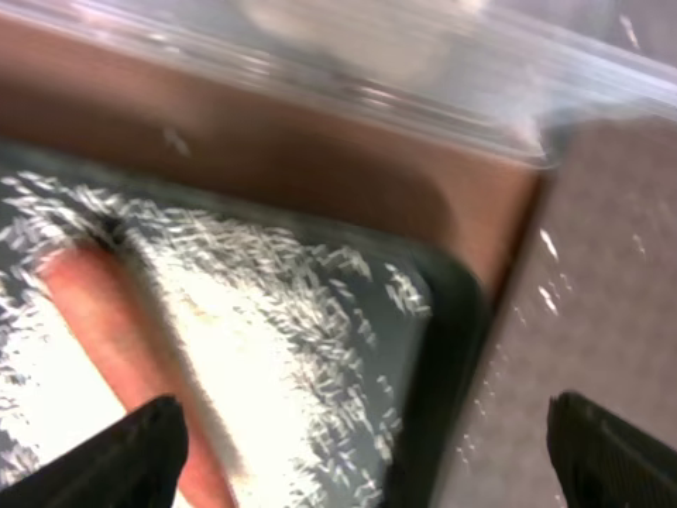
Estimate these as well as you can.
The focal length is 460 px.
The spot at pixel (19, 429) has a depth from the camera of 189 mm.
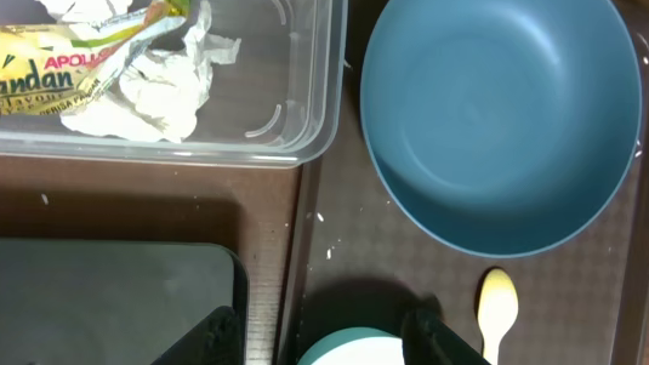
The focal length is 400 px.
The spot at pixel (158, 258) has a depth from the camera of 260 mm.
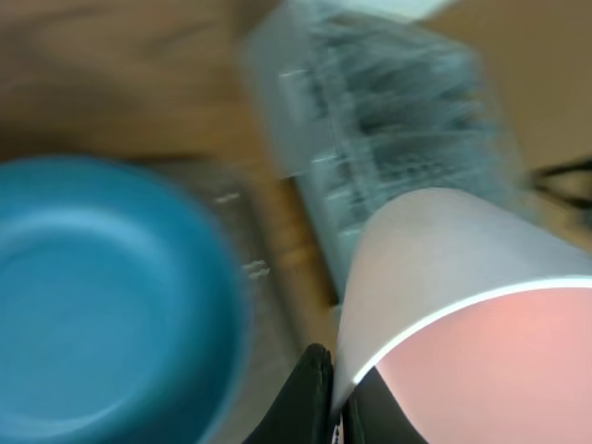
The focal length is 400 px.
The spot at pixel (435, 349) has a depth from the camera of 141 mm.
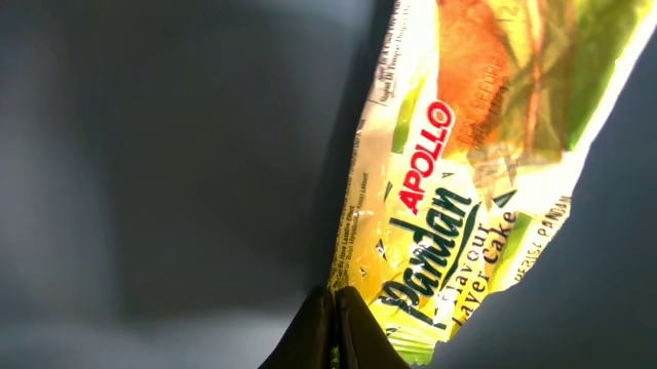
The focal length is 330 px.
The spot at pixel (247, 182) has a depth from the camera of 105 mm.
